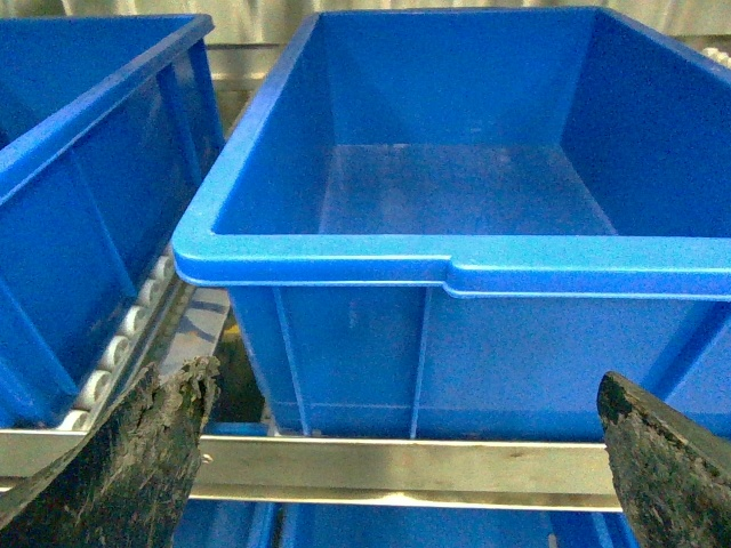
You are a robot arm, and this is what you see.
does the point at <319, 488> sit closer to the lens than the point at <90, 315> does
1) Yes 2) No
1
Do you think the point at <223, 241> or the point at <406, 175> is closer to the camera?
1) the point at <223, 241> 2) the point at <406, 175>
1
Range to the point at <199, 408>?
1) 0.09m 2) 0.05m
1
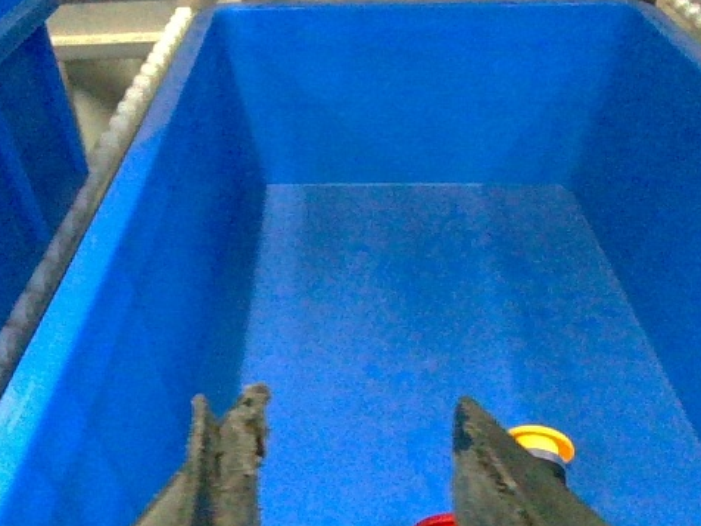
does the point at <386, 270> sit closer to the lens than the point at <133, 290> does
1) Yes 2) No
2
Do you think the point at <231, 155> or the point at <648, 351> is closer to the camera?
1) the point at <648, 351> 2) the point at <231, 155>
1
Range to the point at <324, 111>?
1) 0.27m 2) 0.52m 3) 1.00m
2
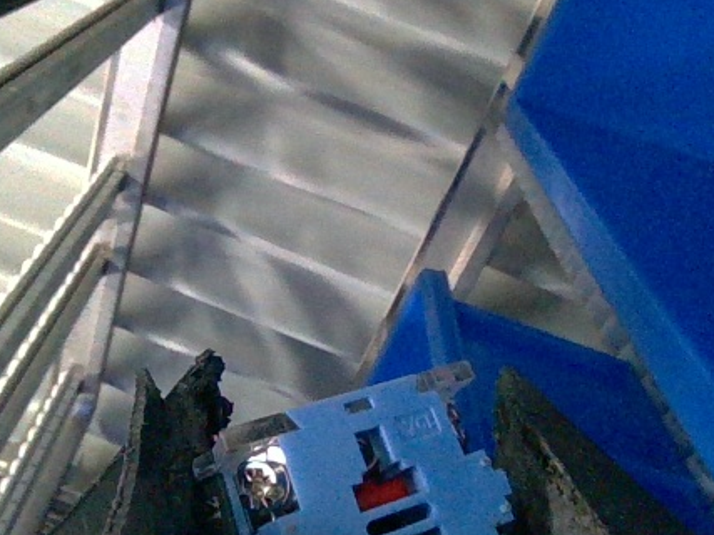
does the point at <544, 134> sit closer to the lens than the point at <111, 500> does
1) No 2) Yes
1
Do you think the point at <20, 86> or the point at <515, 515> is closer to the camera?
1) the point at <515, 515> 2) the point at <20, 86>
1
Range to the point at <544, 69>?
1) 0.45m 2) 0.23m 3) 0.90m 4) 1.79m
1
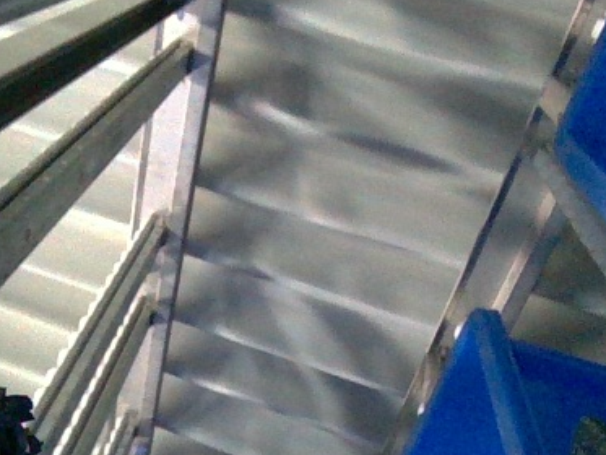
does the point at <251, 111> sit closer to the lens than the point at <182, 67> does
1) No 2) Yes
1
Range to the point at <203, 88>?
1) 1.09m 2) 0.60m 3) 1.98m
1
